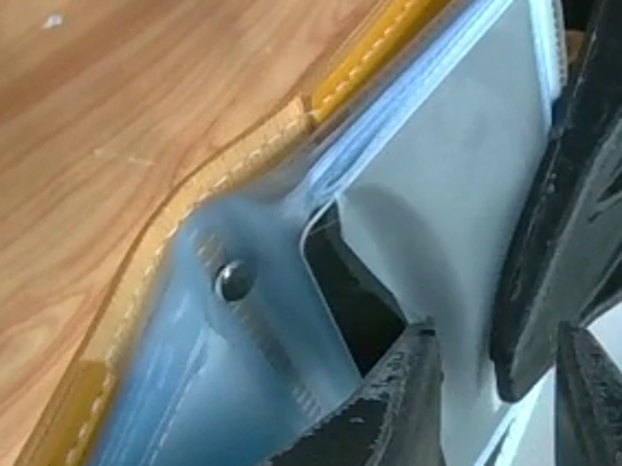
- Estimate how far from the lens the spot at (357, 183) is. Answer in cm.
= 12.1
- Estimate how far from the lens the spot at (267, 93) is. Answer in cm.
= 36.7
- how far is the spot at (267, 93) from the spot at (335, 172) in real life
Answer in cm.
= 25.4
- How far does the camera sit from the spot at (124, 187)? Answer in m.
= 0.312
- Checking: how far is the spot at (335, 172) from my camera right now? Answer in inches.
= 4.6
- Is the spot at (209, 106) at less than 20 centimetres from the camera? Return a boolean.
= false
